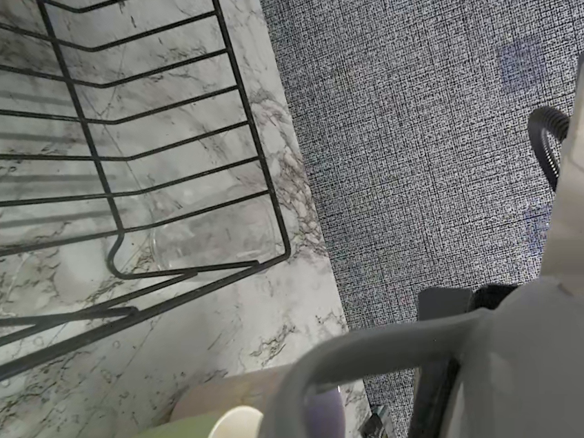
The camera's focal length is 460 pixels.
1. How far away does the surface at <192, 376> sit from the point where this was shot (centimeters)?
43.0 centimeters.
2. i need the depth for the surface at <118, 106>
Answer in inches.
17.7 inches.
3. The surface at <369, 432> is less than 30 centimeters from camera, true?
No.
